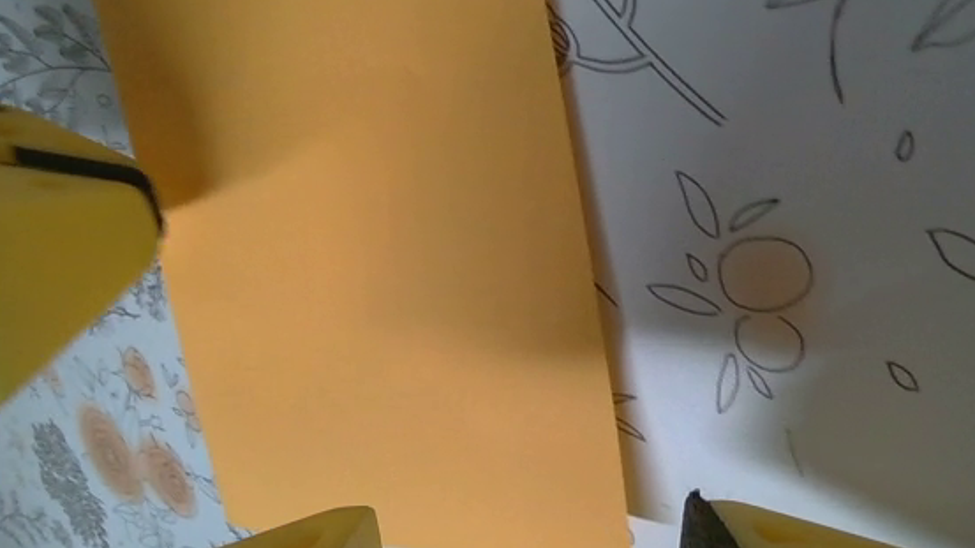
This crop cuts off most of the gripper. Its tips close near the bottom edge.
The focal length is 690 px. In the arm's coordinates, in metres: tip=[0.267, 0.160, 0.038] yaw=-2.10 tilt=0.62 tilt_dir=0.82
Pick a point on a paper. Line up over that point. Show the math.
Paper: pixel (325, 22)
Going straight down, the gripper lands at: (632, 439)
Error right in the image ≈ -0.060 m
Error up in the image ≈ 0.068 m
Image right, in the arm's axes = (cos(yaw), sin(yaw)) = (cos(-2.10), sin(-2.10)) = (-0.505, -0.863)
Image up, in the arm's axes = (-sin(yaw), cos(yaw)) = (0.863, -0.505)
Move = error right × image right + error up × image up = -0.060 × (-0.505, -0.863) + 0.068 × (0.863, -0.505) = (0.089, 0.017) m
Goal = tip + move = (0.267, 0.160) + (0.089, 0.017) = (0.356, 0.177) m
Distance to move = √(0.089² + 0.017²) = 0.091 m
Lined up already (within 0.02 m)? 0.091 ≥ 0.02, so no
